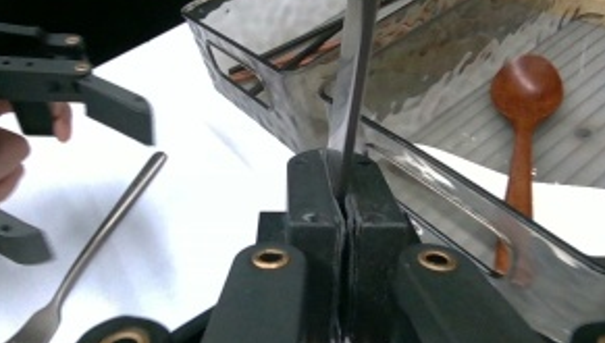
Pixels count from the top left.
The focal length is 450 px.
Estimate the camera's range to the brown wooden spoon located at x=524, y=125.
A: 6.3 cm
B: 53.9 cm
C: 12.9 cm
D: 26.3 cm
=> D: 26.3 cm
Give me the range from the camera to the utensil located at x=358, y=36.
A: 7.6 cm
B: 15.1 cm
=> A: 7.6 cm
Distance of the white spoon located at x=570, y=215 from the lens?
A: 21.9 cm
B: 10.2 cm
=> A: 21.9 cm
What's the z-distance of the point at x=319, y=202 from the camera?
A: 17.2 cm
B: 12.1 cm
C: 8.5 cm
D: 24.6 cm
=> C: 8.5 cm
